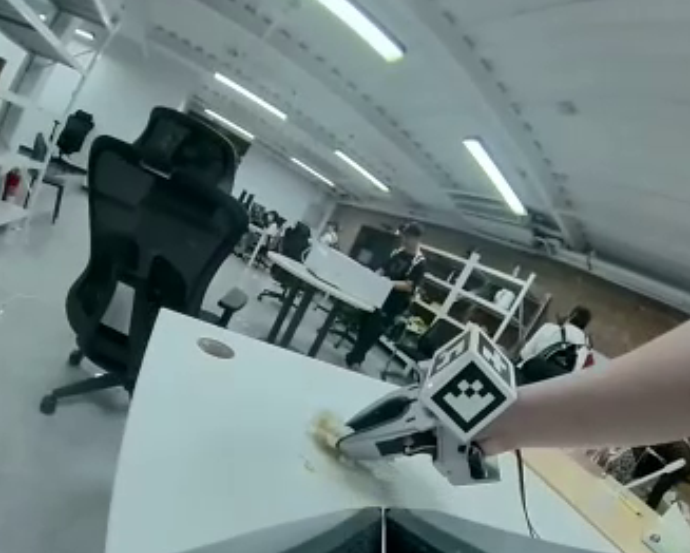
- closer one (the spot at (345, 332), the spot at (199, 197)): The spot at (199, 197).
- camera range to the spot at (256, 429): 31cm.
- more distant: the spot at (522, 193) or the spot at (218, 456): The spot at (522, 193).
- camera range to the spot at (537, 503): 43cm.
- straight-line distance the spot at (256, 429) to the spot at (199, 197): 70cm.
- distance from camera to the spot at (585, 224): 335cm.
